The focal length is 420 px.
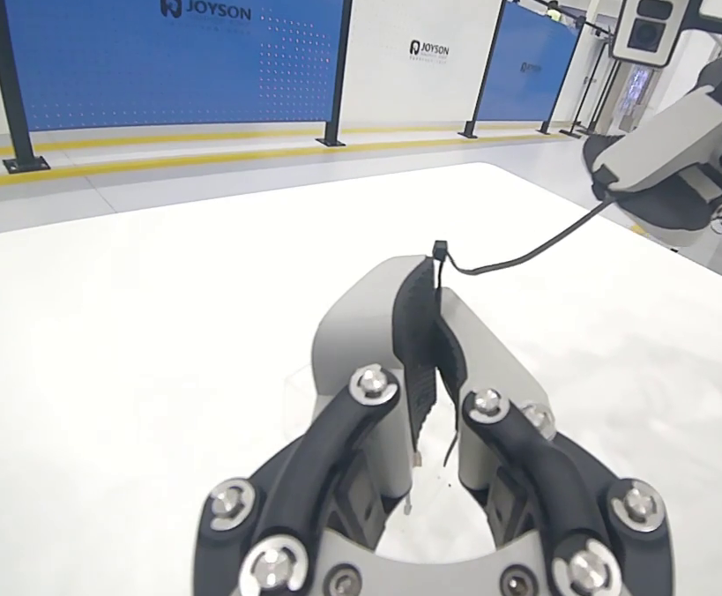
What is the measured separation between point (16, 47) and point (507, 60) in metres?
3.225

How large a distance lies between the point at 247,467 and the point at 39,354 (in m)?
0.148

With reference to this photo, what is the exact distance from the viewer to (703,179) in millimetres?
144

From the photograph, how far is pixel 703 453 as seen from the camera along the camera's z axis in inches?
10.60

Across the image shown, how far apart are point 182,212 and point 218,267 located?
9.9 centimetres

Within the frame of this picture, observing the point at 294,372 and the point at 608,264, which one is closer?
the point at 294,372

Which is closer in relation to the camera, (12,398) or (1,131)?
(12,398)

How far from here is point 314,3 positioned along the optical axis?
208.6 cm

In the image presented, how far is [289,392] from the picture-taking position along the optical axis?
0.275m

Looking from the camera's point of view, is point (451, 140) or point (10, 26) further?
point (451, 140)

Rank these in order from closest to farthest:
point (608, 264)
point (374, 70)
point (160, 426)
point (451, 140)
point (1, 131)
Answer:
point (160, 426), point (608, 264), point (1, 131), point (374, 70), point (451, 140)

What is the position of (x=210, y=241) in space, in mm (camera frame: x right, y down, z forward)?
(-136, -52, 403)

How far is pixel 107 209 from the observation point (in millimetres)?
1593

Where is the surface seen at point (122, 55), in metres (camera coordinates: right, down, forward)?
(-0.940, -0.953, 1.734)

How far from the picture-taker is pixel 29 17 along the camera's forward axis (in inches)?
58.49

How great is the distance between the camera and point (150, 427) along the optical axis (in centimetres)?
24.4

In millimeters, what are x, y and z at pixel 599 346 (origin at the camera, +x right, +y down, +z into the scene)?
(218, 45, 359)

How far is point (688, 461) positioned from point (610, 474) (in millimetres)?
275

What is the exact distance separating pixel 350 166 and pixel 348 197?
6.785 ft

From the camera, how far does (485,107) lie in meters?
3.514

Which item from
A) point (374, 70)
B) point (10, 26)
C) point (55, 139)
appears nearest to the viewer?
point (10, 26)

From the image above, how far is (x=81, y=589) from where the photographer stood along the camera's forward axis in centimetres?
17.9

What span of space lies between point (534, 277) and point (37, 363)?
0.421 meters
